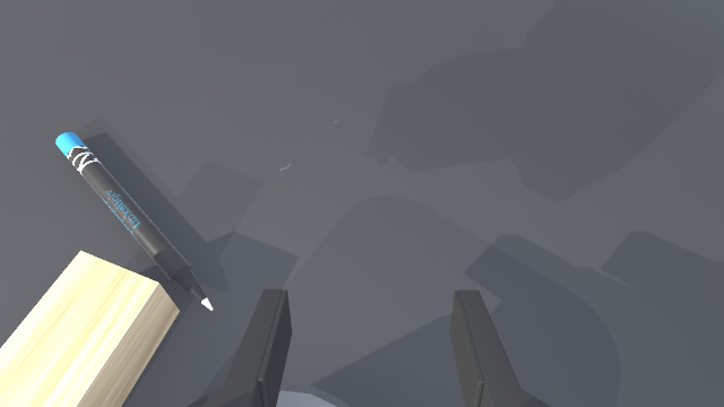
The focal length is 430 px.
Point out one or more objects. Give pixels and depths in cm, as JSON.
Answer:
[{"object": "pen", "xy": [131, 216], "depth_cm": 19.2}, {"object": "block", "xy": [85, 338], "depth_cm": 14.3}]

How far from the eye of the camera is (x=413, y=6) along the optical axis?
0.318 meters

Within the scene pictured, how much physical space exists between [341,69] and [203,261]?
14.7 centimetres

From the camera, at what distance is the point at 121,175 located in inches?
8.41

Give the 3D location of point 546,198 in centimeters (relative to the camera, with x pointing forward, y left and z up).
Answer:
(24.0, -10.2, 0.3)

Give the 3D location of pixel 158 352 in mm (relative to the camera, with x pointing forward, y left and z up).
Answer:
(174, 81, -60)

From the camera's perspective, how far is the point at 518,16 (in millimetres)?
328

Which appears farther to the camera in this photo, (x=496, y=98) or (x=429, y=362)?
(x=496, y=98)

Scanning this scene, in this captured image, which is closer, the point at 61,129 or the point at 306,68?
the point at 61,129

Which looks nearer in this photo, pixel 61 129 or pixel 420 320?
pixel 420 320

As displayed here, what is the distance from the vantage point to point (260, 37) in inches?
11.00

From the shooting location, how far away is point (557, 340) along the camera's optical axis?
0.197 metres

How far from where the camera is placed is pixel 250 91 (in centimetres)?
25.4

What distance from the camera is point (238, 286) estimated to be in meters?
0.192

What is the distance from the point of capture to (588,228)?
0.232 meters

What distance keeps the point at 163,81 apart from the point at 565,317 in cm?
24.7

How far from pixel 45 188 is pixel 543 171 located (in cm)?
25.8

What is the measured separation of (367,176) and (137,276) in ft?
0.394
